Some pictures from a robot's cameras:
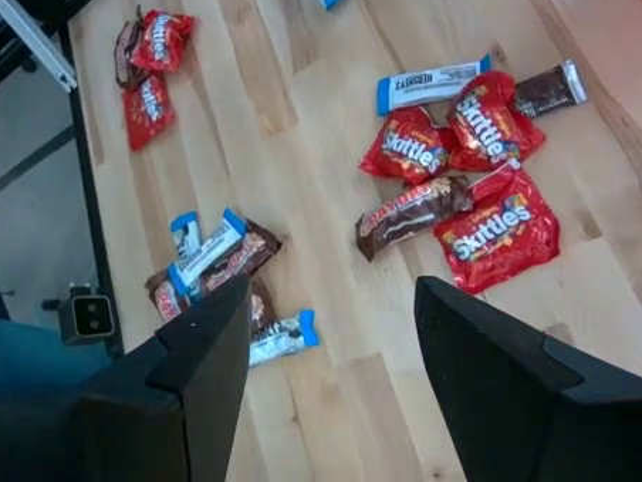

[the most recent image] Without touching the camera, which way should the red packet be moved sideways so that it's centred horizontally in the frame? left
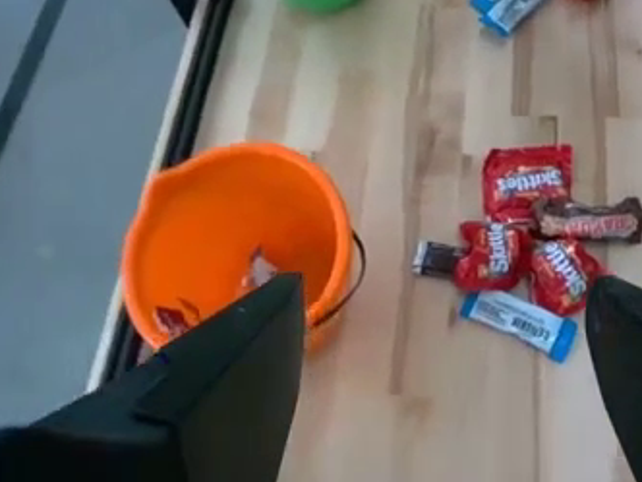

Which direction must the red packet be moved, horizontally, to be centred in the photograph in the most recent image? left
